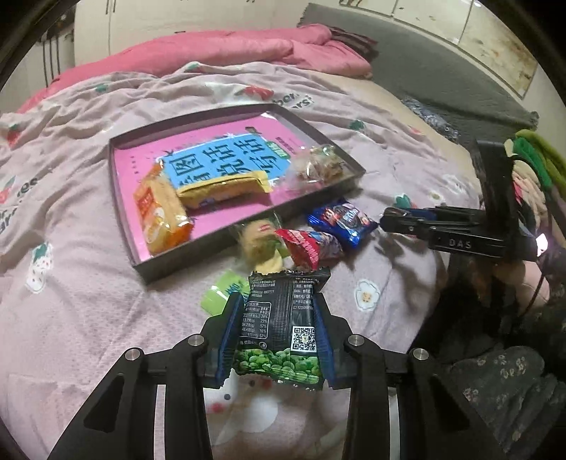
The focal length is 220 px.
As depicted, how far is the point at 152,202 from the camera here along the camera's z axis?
17.1 cm

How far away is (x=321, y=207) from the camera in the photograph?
235 mm

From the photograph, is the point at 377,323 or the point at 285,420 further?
the point at 377,323

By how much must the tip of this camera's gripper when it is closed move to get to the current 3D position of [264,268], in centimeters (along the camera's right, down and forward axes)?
(-1.2, -1.3, 5.2)

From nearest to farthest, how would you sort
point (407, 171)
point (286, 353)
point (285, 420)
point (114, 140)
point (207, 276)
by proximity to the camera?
1. point (286, 353)
2. point (285, 420)
3. point (207, 276)
4. point (114, 140)
5. point (407, 171)

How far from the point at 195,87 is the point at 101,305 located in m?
0.432

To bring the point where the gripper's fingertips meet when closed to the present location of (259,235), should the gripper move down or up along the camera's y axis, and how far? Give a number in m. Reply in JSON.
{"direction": "up", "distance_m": 0.040}

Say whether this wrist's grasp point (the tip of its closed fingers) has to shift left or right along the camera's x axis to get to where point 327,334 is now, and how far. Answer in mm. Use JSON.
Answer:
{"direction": "right", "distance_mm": 20}

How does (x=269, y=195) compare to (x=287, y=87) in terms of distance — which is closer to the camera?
(x=269, y=195)

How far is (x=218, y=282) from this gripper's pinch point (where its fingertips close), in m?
0.067

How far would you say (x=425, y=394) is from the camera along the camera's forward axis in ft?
0.143

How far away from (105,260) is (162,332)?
0.090 m

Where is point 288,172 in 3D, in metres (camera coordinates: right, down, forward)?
(0.012, -0.079, 0.239)

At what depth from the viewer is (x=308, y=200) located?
230 millimetres

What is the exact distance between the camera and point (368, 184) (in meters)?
0.303

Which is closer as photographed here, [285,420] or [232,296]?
[232,296]

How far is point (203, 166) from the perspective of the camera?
254 millimetres

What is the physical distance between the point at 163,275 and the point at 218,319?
4.07 inches

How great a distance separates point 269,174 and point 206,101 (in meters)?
0.263

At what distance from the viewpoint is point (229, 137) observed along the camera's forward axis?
303mm

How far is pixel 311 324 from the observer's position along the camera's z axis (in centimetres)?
9.8

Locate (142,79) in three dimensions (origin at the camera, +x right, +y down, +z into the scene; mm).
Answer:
(-358, -427, 367)

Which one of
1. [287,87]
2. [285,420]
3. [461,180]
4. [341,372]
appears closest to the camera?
[341,372]

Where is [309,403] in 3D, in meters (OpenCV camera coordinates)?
(0.025, 0.131, 0.141)

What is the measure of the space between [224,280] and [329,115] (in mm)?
392

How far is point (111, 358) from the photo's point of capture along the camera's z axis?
115mm
